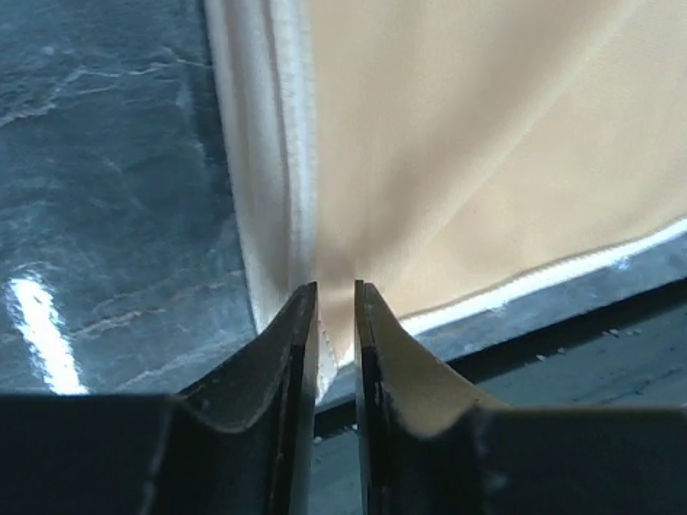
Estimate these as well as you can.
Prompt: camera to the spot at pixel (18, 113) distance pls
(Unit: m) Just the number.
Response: 0.103

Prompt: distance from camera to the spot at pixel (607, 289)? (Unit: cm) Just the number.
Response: 24.3

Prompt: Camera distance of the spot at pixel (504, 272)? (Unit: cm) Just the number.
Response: 20.0

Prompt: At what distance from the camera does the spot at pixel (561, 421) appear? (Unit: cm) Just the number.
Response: 3.4

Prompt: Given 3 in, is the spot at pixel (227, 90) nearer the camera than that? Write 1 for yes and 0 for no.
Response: 0

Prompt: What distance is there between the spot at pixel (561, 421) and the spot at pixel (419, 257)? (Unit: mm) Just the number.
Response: 143

